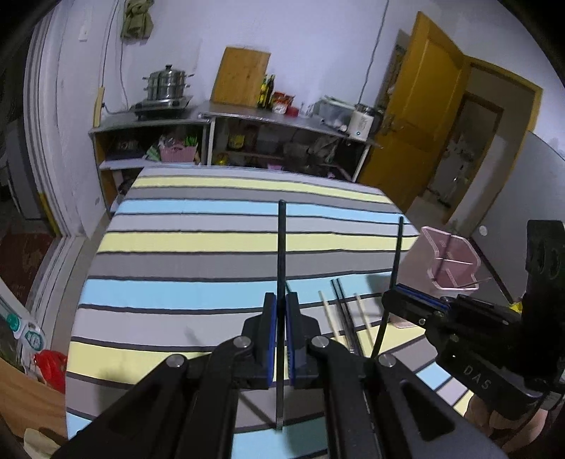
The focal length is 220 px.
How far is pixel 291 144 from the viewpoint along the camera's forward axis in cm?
146.9

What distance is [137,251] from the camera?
294mm

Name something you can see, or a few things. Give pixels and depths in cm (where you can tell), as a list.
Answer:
- black chopstick (281,247)
- striped table (184,247): 32.4 cm
- steel pot (170,85): 83.6 cm
- yellow door (424,117): 121.0 cm

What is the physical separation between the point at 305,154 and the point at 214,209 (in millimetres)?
1279

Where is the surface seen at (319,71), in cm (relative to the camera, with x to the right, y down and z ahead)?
(28.7, -123.1, 119.1)

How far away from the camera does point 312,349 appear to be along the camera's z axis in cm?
7.4

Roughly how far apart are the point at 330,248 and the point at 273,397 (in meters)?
0.276

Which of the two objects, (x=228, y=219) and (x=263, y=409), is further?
(x=228, y=219)

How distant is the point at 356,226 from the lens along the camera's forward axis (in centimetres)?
47.7

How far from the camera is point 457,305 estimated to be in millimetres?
122

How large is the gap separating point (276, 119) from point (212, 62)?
2.149 feet

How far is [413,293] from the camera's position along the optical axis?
0.139 meters

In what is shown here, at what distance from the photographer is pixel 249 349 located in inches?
2.95

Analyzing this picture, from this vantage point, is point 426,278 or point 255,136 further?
point 255,136

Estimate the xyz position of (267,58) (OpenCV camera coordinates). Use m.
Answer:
(-0.079, -1.196, 1.040)

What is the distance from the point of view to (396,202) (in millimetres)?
1831

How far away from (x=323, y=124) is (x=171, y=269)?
4.496ft
